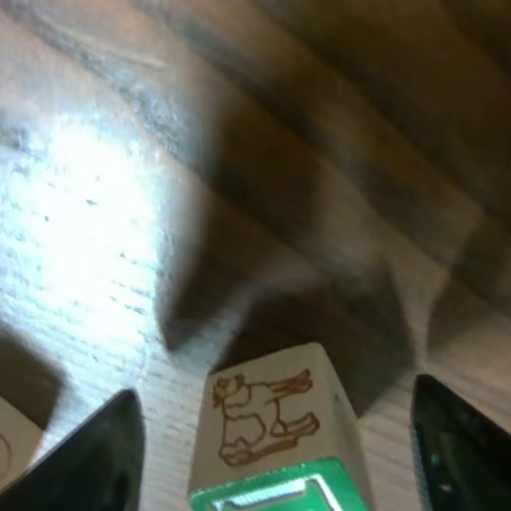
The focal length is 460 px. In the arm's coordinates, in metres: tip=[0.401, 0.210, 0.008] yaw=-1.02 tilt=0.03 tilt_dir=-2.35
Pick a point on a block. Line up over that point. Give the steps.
Block: pixel (277, 447)
Where the gripper would land: (264, 422)
Gap right in the picture: about 0.003 m
Gap up in the picture: about -0.001 m
Picture right, in the arm's axes = (cos(yaw), sin(yaw)) = (cos(-1.02), sin(-1.02)) = (0.523, -0.852)
Picture up, in the arm's axes = (-sin(yaw), cos(yaw)) = (0.852, 0.523)
Move = gap right * picture right + gap up * picture up = 0.003 * (0.523, -0.852) + (-0.001) * (0.852, 0.523) = (0.001, -0.003) m
New position = tip + move = (0.401, 0.210) + (0.001, -0.003) = (0.402, 0.207) m
Distance to move = sqrt(0.001^2 + (-0.003)^2) = 0.003 m
Lined up before the move (within 0.02 m)? 0.003 < 0.02, so yes
